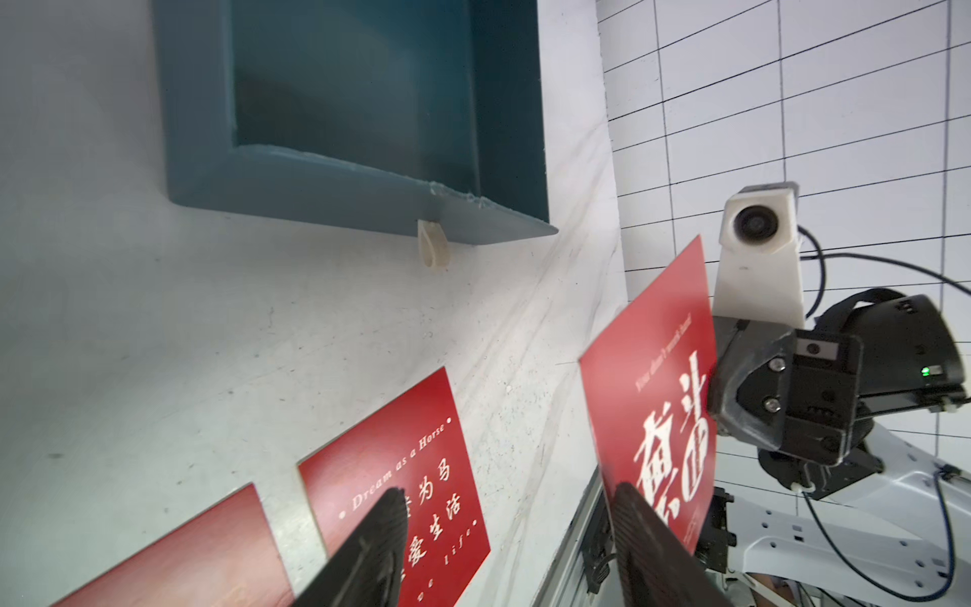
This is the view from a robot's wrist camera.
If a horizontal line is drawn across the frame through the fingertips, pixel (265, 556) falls below it.
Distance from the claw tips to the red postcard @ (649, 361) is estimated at 6.0 cm.
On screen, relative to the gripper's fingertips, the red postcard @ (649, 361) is higher.
